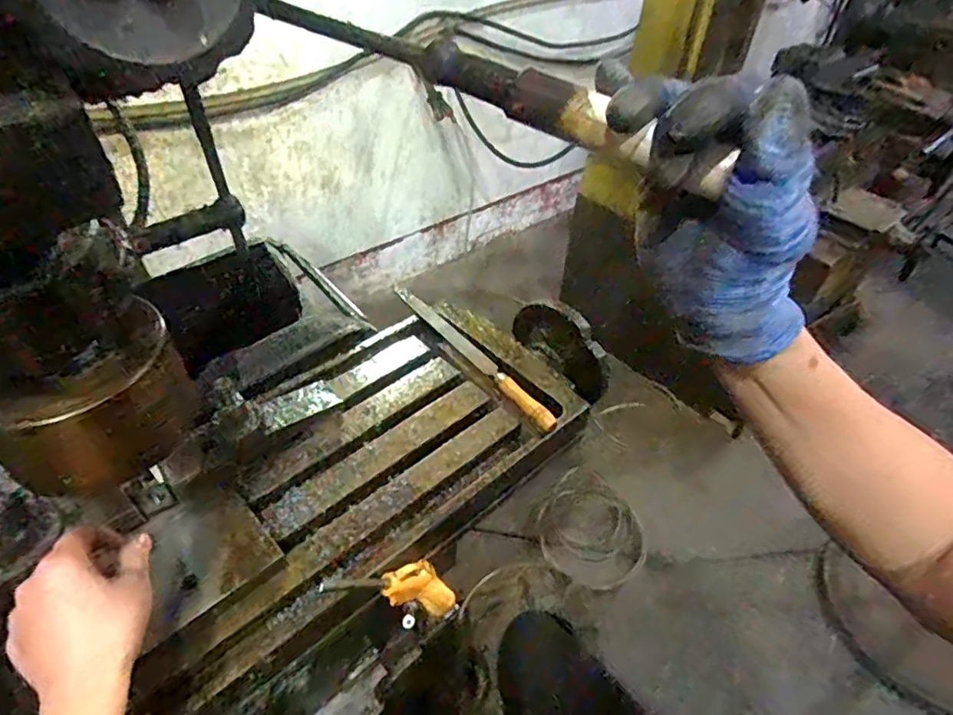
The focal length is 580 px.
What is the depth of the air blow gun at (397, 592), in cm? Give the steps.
Edges: (326, 582), (452, 612)
True size ≈ 11.4 cm
Apparent size = sqrt((452 - 326)^2 + (612 - 582)^2) = 130 px
Depth = focal length * true size / apparent size = 580 * 11.4 / 130 = 50.9 cm
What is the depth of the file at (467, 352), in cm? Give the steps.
Edges: (395, 292), (553, 430)
True size ≈ 23.9 cm
Apparent size = sqrt((553 - 395)^2 + (430 - 292)^2) = 210 px
Depth = focal length * true size / apparent size = 580 * 23.9 / 210 = 66.0 cm
